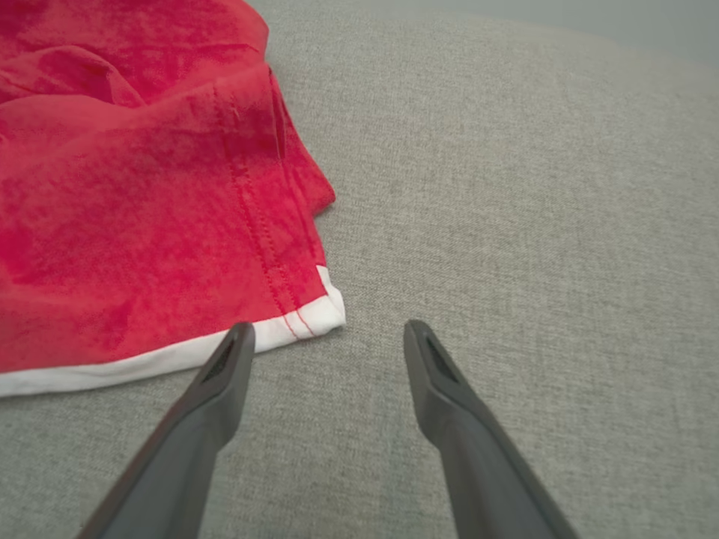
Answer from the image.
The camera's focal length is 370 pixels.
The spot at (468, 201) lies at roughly 0.17 m from the camera.
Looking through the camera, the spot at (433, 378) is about 0.08 m away.
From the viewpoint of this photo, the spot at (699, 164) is 0.21 m away.
